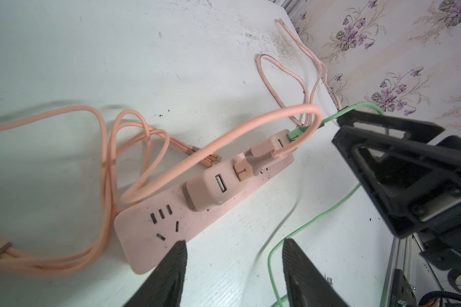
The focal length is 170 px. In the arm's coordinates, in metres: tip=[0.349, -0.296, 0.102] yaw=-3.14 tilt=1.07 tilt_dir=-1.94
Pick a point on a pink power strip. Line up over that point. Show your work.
Pink power strip: at (160, 222)
Spot straight below the gripper: (182, 248)
Gap right in the picture: about -0.028 m
Gap up in the picture: about 0.017 m
Picture right, in the arm's axes = (cos(yaw), sin(yaw)) = (cos(-3.14), sin(-3.14)) = (-1.000, -0.002)
Picture up, in the arm's axes = (-sin(yaw), cos(yaw)) = (0.002, -1.000)
Move = gap right * picture right + gap up * picture up = -0.028 * (-1.000, -0.002) + 0.017 * (0.002, -1.000) = (0.028, -0.017) m
Goal = tip + move = (0.349, -0.296) + (0.028, -0.017) = (0.377, -0.313) m
Length of the move = sqrt(0.028^2 + (-0.017)^2) = 0.033 m
Lined up to begin with (within 0.02 m)? 0.033 >= 0.02, so no
